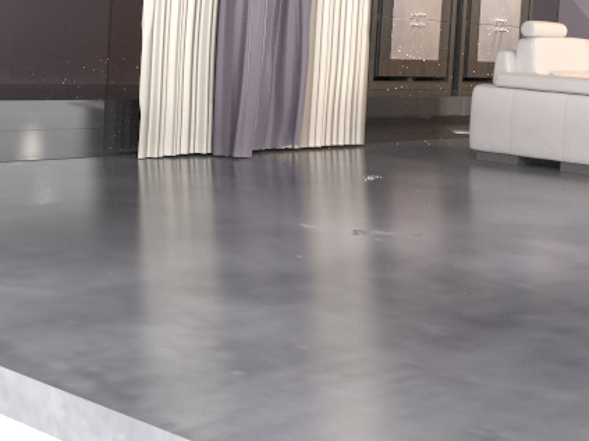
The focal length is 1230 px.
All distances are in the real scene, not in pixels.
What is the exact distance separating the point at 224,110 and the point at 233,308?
348 centimetres

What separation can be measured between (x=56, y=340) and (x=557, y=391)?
1119 millimetres

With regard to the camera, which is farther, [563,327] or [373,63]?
[373,63]

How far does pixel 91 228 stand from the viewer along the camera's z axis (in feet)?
14.1

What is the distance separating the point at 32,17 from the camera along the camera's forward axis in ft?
23.5

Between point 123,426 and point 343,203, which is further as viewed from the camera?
point 343,203

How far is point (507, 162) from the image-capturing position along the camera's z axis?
728cm

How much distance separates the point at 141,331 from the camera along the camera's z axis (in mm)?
2972

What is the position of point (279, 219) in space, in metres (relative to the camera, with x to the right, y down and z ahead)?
(-0.06, -0.01, 4.76)

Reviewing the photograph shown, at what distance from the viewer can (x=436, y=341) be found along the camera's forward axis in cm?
305

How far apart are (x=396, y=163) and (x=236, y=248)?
2.98 metres

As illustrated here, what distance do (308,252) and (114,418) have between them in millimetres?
1787

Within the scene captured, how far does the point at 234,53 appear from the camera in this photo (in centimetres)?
664

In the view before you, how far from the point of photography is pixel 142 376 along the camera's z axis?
2.62 m

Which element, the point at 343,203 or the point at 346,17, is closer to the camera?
the point at 343,203

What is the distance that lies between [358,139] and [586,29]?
453 centimetres

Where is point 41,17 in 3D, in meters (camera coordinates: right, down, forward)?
(-1.50, -1.20, 7.21)

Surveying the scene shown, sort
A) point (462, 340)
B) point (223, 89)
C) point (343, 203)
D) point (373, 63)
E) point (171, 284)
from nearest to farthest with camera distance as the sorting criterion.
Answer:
point (462, 340), point (171, 284), point (343, 203), point (223, 89), point (373, 63)

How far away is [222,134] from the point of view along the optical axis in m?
6.68

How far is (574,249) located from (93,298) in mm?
1947

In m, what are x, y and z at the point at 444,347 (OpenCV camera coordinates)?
(0.36, 0.30, 3.01)

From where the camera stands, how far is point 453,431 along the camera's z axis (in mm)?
2388

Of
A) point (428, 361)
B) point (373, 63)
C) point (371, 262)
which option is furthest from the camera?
point (373, 63)
